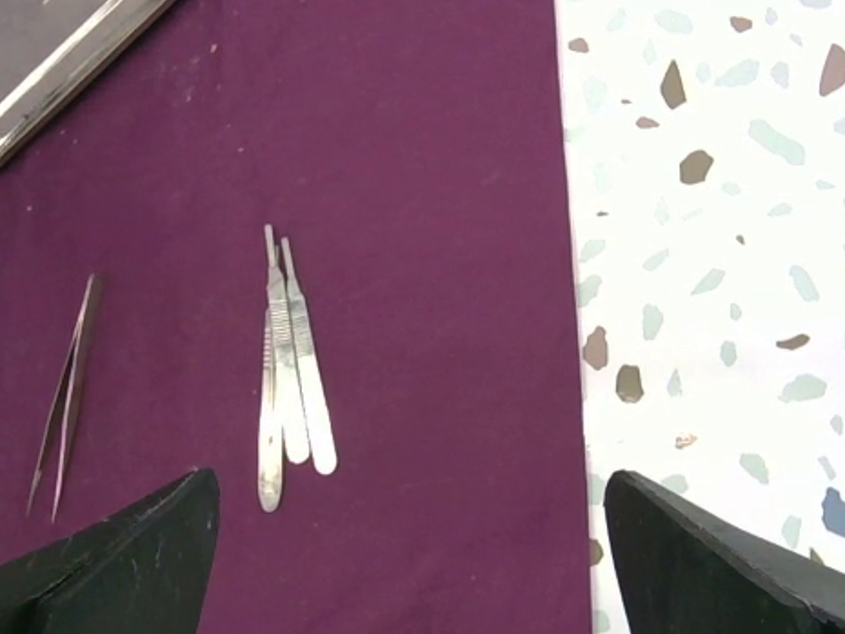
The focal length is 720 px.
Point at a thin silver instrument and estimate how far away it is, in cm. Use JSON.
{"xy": [320, 436], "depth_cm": 34.8}
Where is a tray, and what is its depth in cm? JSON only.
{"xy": [53, 19], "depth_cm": 42.2}
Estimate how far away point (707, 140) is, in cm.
34.1
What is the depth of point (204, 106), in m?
0.393
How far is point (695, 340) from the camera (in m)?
0.326
